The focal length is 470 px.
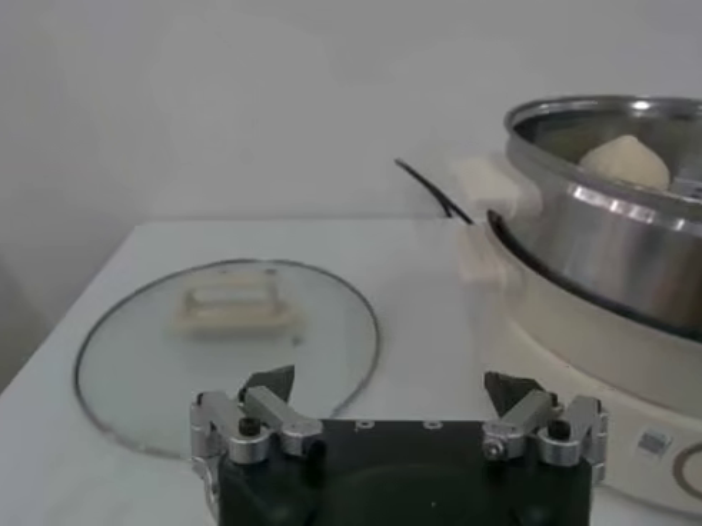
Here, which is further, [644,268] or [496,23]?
[496,23]

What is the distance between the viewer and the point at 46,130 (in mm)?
601

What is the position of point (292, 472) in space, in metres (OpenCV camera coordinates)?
(-0.017, 0.062, 0.138)

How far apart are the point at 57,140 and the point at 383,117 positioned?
1.367 ft

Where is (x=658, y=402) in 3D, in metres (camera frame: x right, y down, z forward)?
(0.182, 0.082, 0.269)

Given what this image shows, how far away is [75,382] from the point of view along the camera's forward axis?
0.396 metres

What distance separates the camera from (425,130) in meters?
0.610

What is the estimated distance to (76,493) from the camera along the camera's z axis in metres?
0.311

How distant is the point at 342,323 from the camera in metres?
0.463

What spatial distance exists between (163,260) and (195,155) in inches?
5.87

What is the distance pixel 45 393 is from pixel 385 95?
18.69 inches

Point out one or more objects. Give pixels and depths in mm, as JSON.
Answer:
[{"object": "steamer", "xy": [651, 243], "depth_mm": 234}]

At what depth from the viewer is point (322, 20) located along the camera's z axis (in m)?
0.545

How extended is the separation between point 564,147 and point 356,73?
276mm

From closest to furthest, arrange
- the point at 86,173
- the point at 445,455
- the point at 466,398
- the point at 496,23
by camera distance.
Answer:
1. the point at 445,455
2. the point at 466,398
3. the point at 496,23
4. the point at 86,173

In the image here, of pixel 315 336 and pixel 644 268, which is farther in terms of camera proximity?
pixel 315 336

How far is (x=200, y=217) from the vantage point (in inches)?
26.28

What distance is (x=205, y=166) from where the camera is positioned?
24.84 inches
